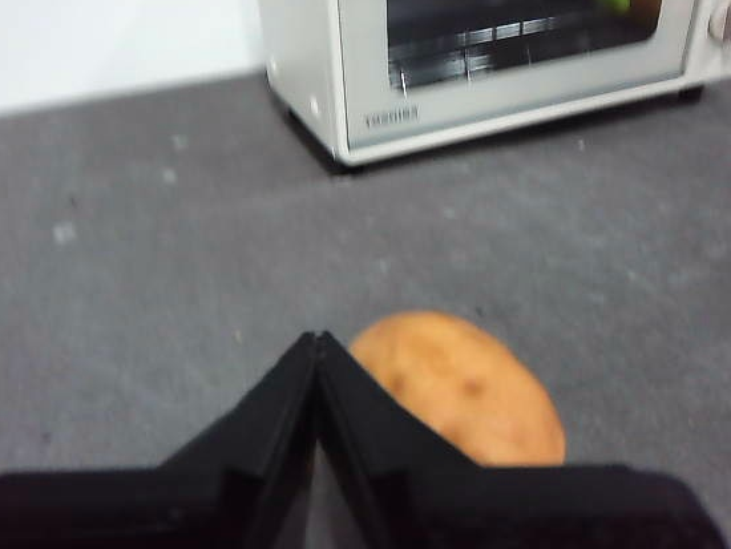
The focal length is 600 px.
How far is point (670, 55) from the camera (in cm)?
48.1
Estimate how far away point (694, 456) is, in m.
0.238
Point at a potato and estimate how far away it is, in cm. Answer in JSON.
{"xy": [459, 384], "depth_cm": 20.8}
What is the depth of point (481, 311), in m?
0.321
